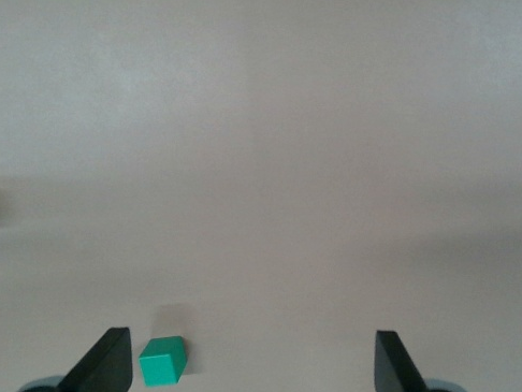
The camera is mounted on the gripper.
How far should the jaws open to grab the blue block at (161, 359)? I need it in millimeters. About 66mm.
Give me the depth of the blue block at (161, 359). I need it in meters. About 0.582m.
